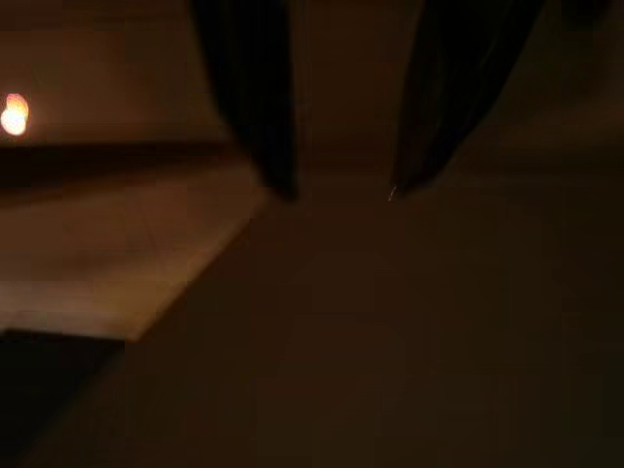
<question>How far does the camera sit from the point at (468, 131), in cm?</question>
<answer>Around 7.6 cm</answer>
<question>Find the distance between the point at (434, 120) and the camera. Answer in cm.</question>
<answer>Around 8.0 cm</answer>
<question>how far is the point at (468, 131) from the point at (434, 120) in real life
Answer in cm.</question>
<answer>Around 0.8 cm</answer>
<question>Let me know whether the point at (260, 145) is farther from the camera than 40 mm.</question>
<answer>Yes</answer>
